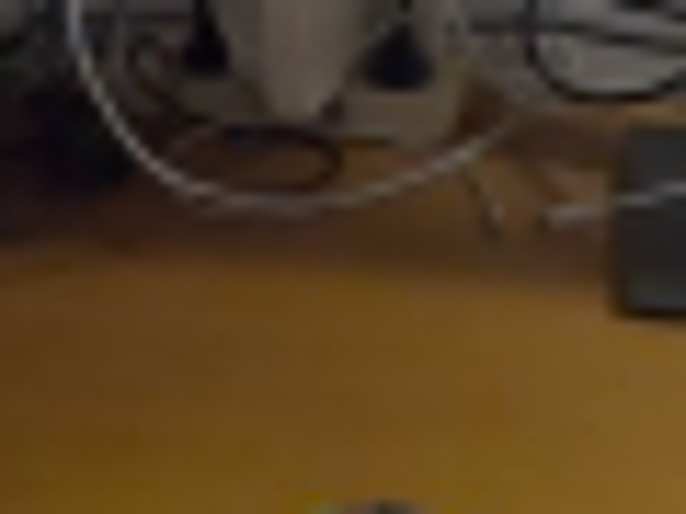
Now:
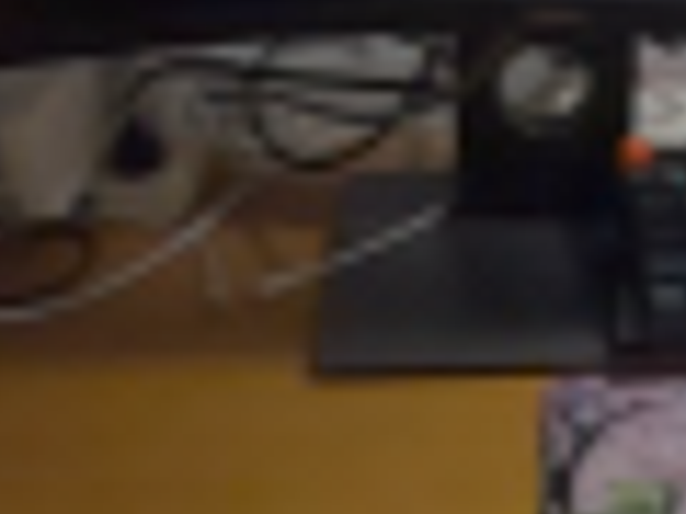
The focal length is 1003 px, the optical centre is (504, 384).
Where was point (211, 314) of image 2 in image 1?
[488, 238]
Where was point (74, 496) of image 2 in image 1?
[333, 406]
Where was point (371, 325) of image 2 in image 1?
[682, 268]
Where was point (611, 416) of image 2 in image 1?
out of view
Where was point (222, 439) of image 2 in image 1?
[518, 364]
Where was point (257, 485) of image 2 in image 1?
[566, 416]
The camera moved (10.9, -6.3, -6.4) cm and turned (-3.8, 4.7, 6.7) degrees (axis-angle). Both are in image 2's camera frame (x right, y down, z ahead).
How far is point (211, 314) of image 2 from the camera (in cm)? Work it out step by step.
Same point in image 1: (488, 238)
Lens distortion: too large to triangulate
Estimated depth: about 55.9 cm
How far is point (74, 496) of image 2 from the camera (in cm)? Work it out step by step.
Same point in image 1: (333, 406)
Lens distortion: too large to triangulate
Estimated depth: about 45.6 cm
